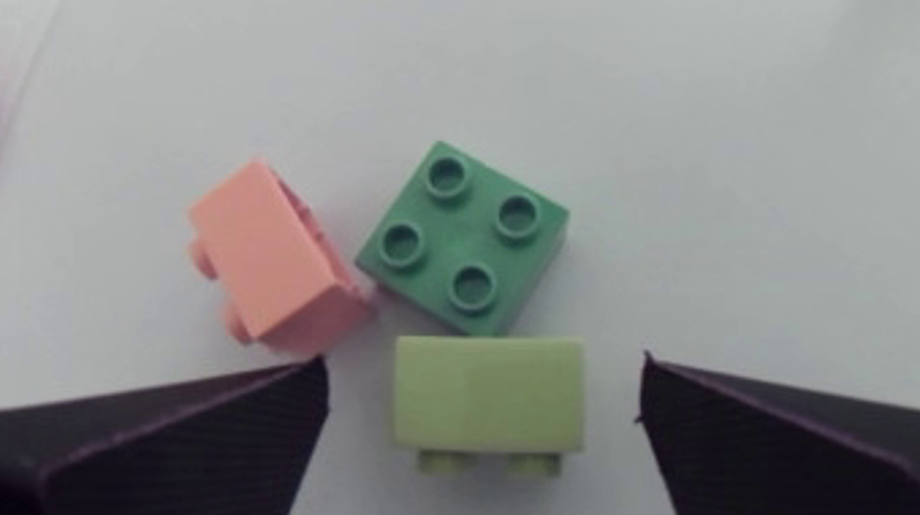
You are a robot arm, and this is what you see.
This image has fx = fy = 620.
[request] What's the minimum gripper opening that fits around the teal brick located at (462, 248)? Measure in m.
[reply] About 0.032 m.
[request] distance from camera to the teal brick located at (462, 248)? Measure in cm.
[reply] About 11.8 cm.
